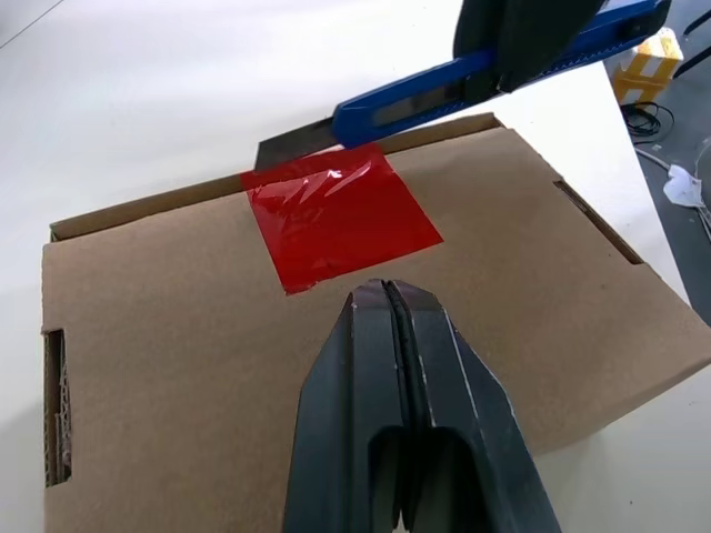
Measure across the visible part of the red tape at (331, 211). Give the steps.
Actual size ≈ 5.1 cm
Endpoints: (262, 236), (406, 186)
Size in the image = √((406 - 262)² + (236 - 186)²) = 152 px
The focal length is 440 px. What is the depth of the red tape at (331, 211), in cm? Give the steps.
Depth = focal length × actual size / size in the image = 440 × 5.1 / 152 = 14.8 cm
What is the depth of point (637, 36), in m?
0.125
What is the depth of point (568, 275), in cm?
12.6
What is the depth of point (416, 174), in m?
0.151
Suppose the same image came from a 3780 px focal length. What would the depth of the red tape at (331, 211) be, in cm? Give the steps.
Depth = focal length × actual size / size in the image = 3780 × 5.1 / 152 = 126.8 cm
